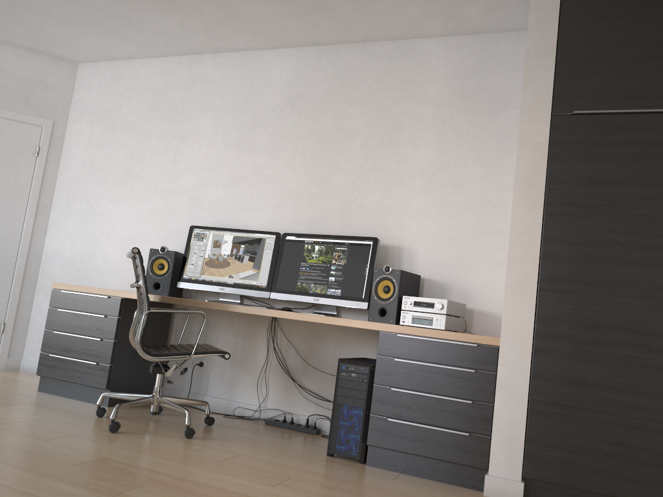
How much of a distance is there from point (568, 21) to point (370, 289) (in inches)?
72.1

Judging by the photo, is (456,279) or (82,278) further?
(82,278)

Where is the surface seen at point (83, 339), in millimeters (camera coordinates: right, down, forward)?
(-1645, 603, 3804)

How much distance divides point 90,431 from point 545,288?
2.44m

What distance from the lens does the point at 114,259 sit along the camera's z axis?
4584 mm

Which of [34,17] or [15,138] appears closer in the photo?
[34,17]

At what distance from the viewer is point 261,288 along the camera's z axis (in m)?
3.89

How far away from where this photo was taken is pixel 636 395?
258 cm

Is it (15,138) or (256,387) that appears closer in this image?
(256,387)

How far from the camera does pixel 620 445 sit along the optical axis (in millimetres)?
2572

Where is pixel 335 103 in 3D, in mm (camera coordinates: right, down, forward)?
(30, -1026, 4072)

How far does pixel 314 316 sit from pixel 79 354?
1.70m

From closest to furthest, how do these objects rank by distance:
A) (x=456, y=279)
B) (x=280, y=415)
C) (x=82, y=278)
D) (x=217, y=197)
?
(x=456, y=279)
(x=280, y=415)
(x=217, y=197)
(x=82, y=278)

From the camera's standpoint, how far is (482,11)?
350 centimetres

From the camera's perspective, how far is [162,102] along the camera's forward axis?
15.3ft

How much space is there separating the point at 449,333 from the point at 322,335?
1.12 m

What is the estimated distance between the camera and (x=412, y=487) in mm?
2707

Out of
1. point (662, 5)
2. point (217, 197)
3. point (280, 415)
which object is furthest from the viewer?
point (217, 197)

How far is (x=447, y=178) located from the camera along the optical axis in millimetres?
3682

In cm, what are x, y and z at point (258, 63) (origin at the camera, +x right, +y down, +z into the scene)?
(-56, -142, 438)

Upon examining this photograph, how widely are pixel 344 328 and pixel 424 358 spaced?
2.98 ft

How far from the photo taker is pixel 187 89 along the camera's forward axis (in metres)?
4.59

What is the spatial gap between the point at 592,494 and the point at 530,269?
1061 mm
